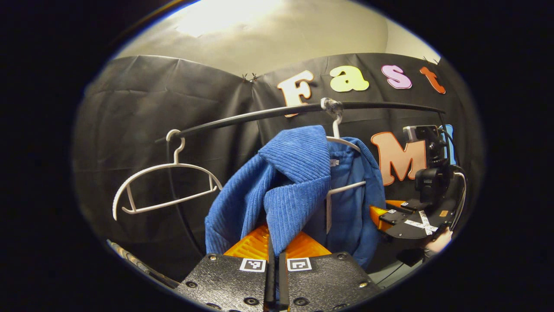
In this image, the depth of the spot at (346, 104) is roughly 22.5 cm.
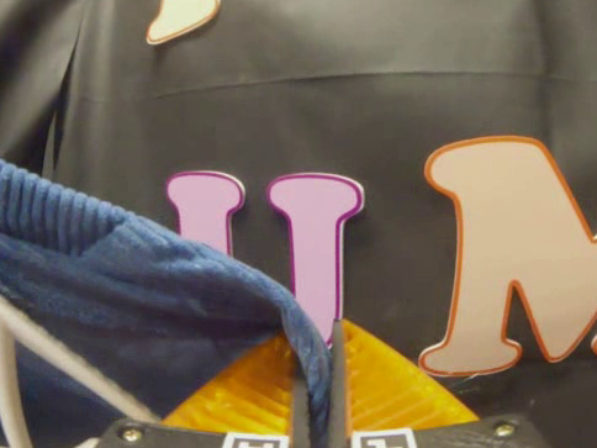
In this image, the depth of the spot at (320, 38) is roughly 44.7 cm.
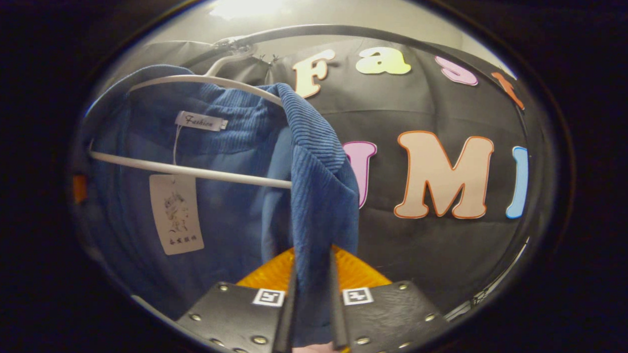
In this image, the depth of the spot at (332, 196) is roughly 13.1 cm.
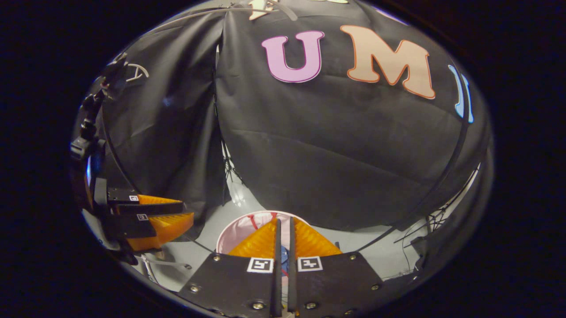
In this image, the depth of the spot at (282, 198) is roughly 85.5 cm.
